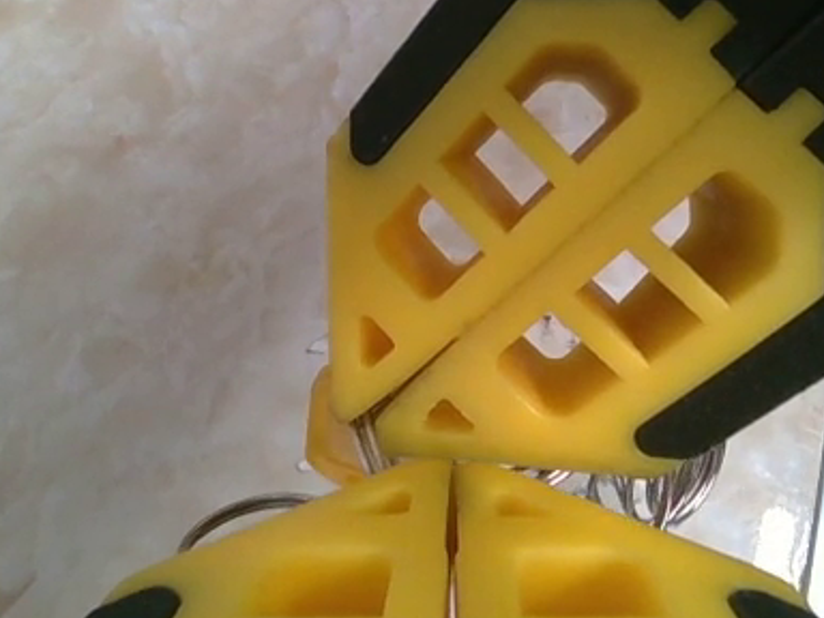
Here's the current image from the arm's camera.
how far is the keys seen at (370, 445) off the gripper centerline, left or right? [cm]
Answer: Left 1.0 centimeters.
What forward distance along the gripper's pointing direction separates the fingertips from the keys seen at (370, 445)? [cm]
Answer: 1.1 centimeters.
